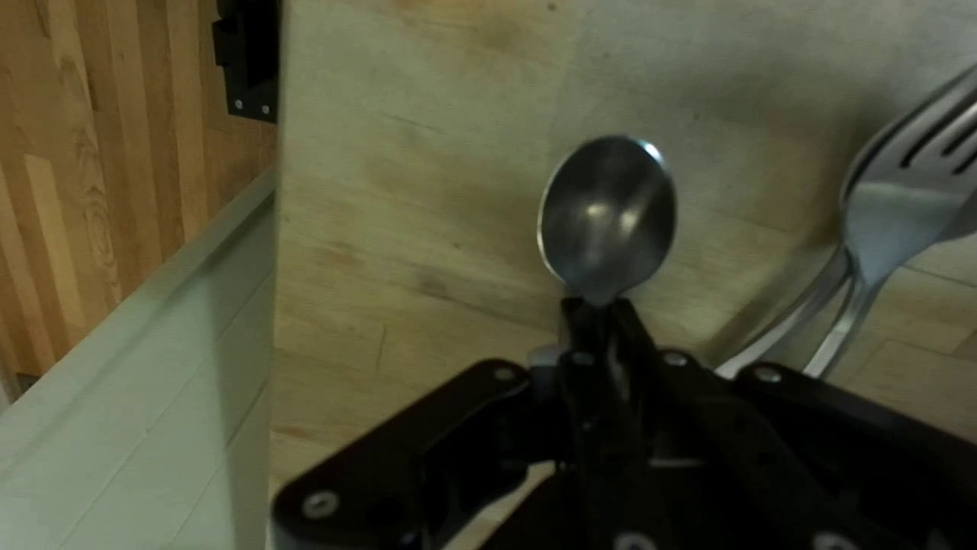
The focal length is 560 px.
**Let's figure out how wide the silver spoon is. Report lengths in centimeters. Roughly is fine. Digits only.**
4

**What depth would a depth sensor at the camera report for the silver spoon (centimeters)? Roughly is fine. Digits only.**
15

